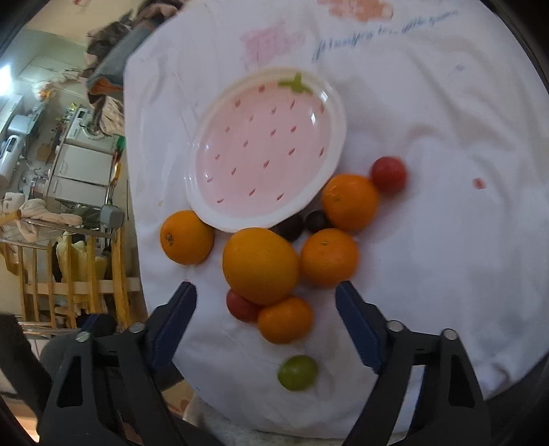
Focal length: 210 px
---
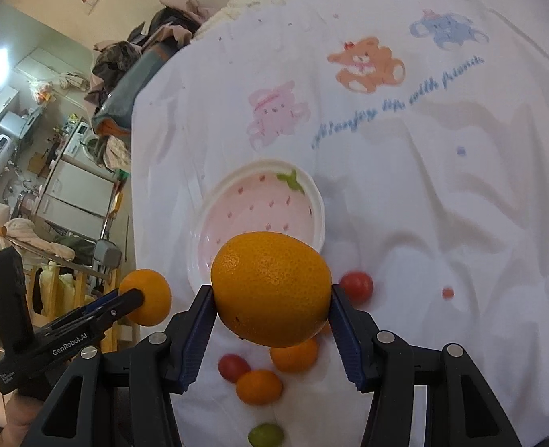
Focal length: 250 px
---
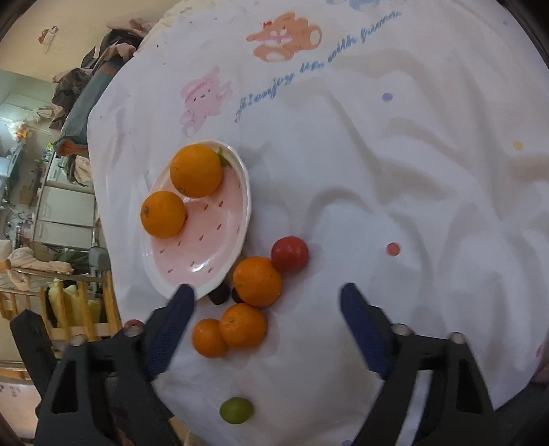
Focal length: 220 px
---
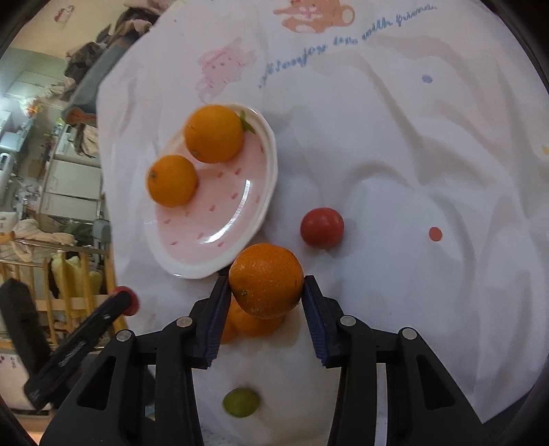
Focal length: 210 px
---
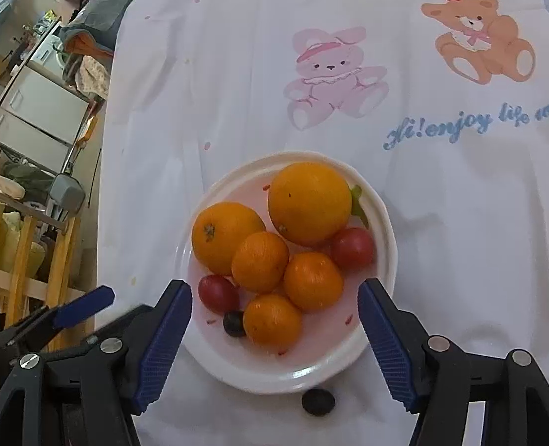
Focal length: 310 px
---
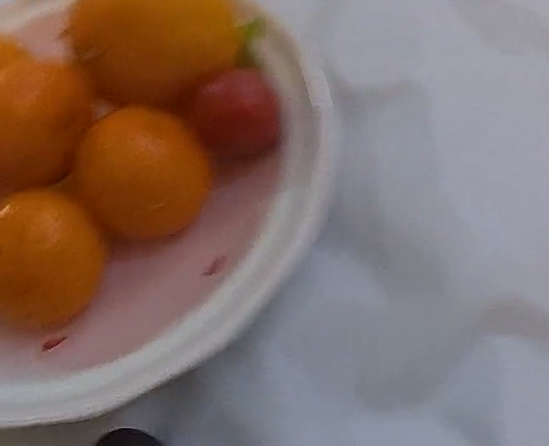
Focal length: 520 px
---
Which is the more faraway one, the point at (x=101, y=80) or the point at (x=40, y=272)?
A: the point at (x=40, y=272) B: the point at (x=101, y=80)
B

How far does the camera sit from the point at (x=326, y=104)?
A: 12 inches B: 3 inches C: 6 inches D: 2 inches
C

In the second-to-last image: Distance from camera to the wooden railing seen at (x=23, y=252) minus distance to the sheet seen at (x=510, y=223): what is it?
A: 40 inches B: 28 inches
A

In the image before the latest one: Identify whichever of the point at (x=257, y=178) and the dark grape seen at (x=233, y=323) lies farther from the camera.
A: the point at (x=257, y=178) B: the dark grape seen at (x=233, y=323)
A

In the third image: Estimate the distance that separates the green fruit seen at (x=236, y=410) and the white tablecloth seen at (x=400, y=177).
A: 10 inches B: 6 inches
A

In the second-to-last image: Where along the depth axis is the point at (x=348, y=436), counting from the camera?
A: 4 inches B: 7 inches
B

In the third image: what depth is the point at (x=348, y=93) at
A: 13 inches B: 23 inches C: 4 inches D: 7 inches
D

